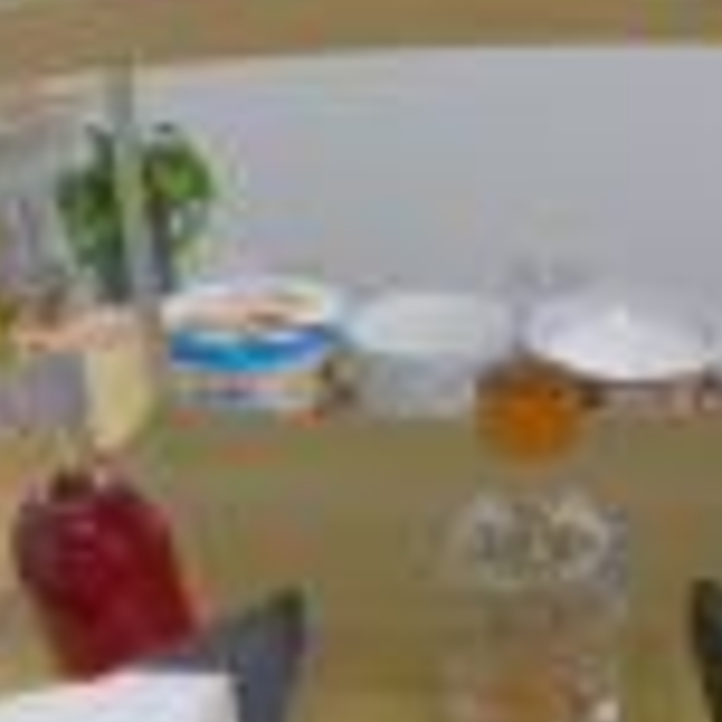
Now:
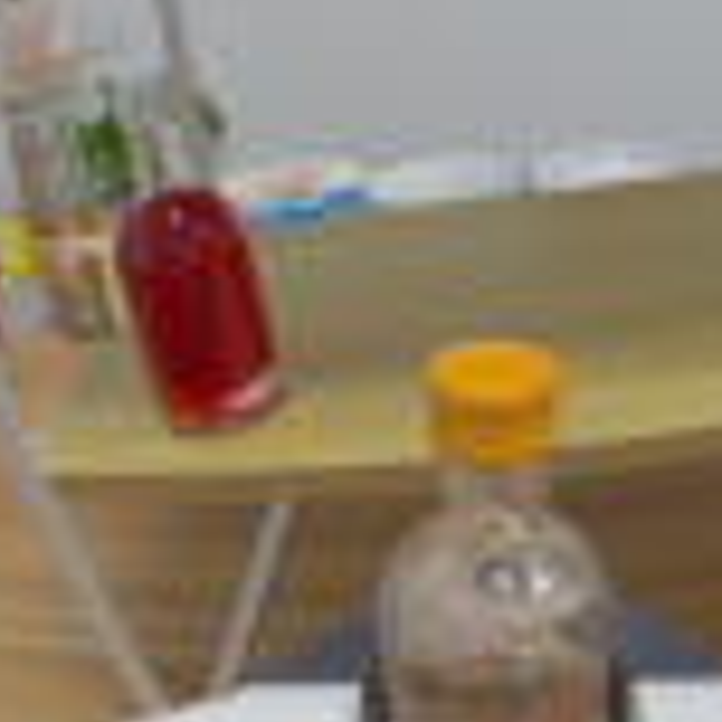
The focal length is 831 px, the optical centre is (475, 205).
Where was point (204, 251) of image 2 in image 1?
[114, 566]
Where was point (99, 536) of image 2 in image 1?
hidden
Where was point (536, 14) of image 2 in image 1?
[548, 107]
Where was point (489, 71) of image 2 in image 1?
[493, 160]
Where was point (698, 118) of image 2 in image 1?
[701, 229]
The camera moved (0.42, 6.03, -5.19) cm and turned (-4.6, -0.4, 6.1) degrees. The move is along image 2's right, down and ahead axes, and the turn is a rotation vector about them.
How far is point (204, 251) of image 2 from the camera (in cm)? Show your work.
In image 1: (114, 566)
Lens distortion: too large to triangulate
Estimated depth ≈ 20.9 cm
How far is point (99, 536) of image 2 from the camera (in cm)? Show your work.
In image 1: hidden, so can't triangulate
Estimated depth ≈ 41.4 cm
